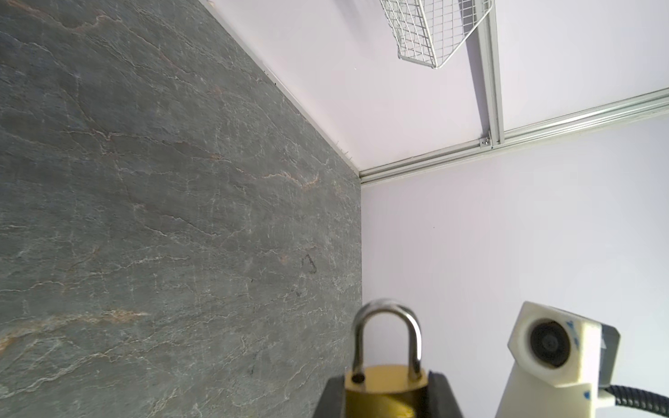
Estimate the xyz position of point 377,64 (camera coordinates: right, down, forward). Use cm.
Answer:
(9.0, -26.5, 60.5)

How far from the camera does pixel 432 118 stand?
2.390 ft

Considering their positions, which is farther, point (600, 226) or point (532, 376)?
point (600, 226)

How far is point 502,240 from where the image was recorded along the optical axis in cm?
68.7

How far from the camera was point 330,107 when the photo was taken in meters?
0.708

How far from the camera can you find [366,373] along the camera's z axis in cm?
8.9

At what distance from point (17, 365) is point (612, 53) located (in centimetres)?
89.6

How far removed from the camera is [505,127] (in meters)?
0.717

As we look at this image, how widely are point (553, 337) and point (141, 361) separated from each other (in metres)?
0.355

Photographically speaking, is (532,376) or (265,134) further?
(265,134)

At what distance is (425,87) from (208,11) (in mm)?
409

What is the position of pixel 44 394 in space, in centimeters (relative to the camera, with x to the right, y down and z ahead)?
(-21.6, 13.3, 26.2)

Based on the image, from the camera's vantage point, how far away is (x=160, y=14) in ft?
1.380

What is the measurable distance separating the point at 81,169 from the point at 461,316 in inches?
27.26

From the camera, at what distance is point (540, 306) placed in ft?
0.456

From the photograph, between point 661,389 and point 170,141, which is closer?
point 170,141

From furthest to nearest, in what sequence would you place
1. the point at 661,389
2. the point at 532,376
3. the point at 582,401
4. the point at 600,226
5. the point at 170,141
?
the point at 600,226, the point at 661,389, the point at 170,141, the point at 532,376, the point at 582,401

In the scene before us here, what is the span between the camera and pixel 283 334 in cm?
49.3

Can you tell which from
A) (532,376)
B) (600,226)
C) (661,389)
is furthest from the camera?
(600,226)

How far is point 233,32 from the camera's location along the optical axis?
535 mm

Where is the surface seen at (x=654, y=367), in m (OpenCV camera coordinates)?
(0.602, 0.280, 0.478)

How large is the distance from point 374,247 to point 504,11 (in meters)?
0.561

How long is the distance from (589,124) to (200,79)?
0.811 meters
